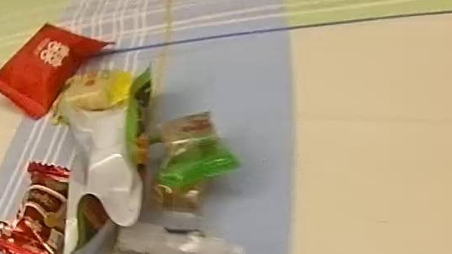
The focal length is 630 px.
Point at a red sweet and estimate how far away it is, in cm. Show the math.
Pixel: (49, 57)
Opposite edges: (11, 100), (73, 33)
Size in pixels = √((73 - 11)² + (100 - 33)²) = 91 px
True size ≈ 5.2 cm
Distance from the camera = focal length × true size / size in pixels = 630 × 5.2 / 91 = 36.0 cm
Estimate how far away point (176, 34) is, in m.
0.356
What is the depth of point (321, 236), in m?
0.225
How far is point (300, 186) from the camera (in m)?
0.246
